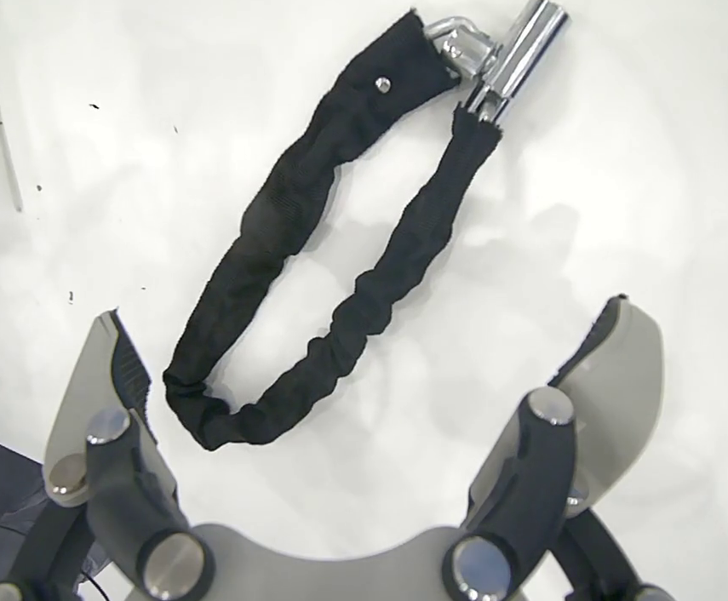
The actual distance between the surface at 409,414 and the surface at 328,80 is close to 18.7 centimetres.
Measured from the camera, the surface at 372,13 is 17.6 centimetres away.
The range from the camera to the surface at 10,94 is 25.0 centimetres.
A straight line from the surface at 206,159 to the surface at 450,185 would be 14.3 centimetres long.
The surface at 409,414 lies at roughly 24.5 centimetres from the camera.
